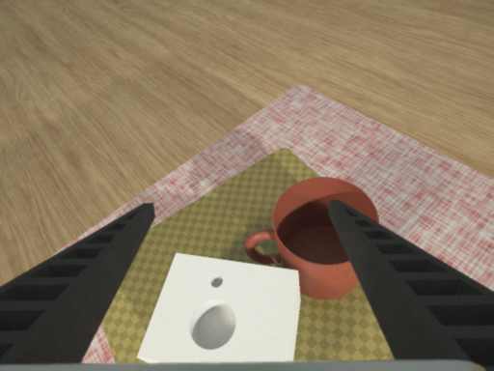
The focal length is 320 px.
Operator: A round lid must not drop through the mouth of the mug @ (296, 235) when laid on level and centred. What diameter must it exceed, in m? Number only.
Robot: 0.092
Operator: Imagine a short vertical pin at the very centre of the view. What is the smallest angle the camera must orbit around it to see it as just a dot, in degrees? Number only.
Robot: 39
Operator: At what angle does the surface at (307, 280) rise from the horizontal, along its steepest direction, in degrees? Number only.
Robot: 88
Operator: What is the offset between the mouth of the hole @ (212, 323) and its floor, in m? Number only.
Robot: 0.023
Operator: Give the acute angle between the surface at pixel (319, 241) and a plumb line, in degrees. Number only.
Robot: 90
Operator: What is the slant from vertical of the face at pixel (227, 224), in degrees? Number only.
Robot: 90
